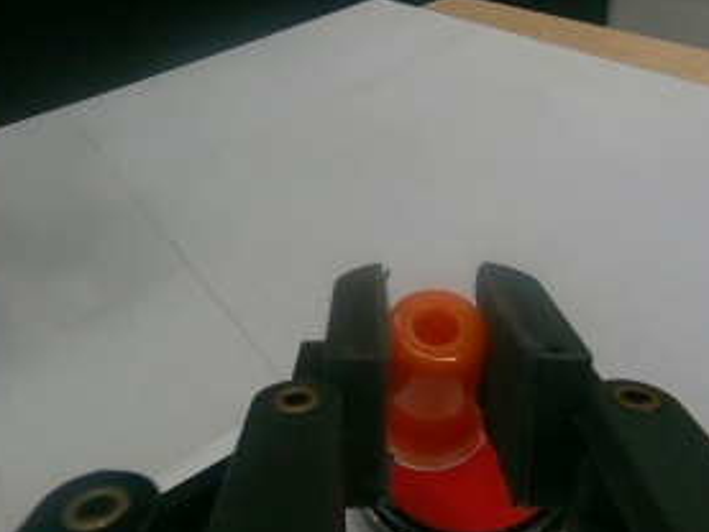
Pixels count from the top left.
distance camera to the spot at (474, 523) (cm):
13.7
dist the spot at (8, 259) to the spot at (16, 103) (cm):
22.3
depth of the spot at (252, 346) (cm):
21.4
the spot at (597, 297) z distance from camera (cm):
20.6
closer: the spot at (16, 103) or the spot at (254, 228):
spot at (254, 228)
